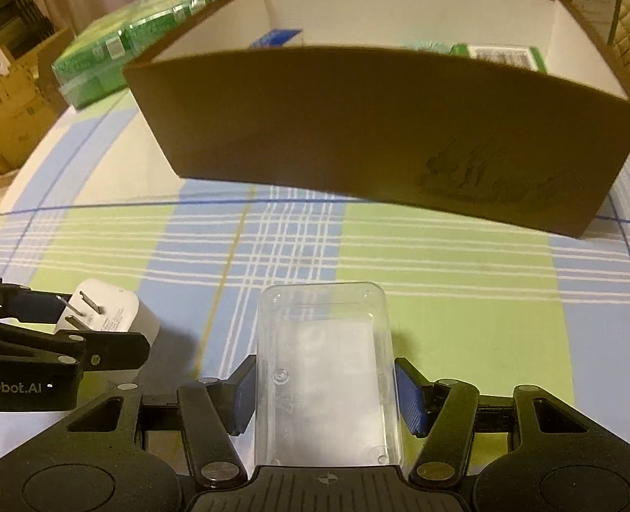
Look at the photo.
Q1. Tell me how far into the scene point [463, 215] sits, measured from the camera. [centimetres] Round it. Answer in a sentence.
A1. The z-distance from the camera to point [463, 215] is 24 centimetres.

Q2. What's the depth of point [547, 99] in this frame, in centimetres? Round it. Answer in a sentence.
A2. In this image, the depth of point [547, 99] is roughly 15 centimetres.

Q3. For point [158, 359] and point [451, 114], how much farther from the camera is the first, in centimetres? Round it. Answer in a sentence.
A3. From the camera, point [158, 359] is more distant than point [451, 114] by 4 centimetres.

